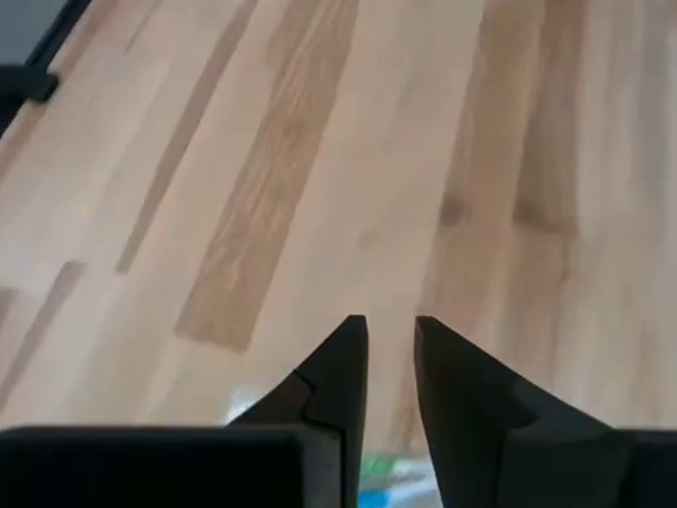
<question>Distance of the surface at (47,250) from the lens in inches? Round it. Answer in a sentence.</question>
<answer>Its depth is about 12in.</answer>
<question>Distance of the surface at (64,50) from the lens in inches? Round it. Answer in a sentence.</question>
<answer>Its depth is about 14in.</answer>
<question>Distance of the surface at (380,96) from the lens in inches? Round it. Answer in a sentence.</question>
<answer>Its depth is about 13in.</answer>
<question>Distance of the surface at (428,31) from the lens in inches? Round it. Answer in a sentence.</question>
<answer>Its depth is about 13in.</answer>
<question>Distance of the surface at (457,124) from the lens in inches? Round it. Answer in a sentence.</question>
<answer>Its depth is about 12in.</answer>
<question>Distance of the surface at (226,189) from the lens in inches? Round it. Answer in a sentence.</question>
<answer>Its depth is about 12in.</answer>
